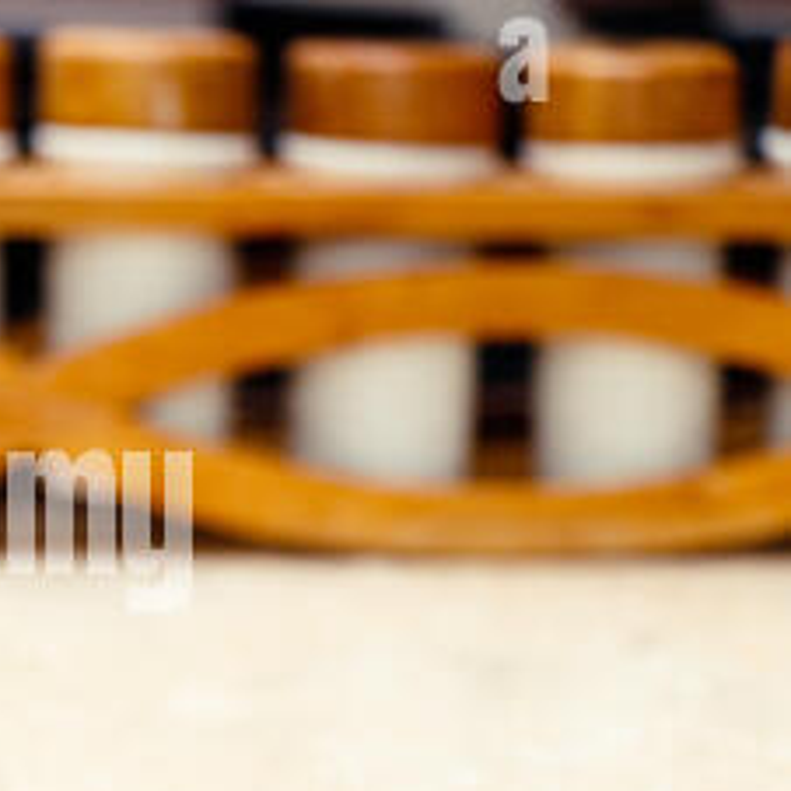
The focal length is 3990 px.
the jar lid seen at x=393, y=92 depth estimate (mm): 916
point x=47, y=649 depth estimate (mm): 852
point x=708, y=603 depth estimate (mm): 903
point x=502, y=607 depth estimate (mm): 900
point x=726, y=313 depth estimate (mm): 922
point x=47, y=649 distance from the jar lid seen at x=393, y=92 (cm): 16
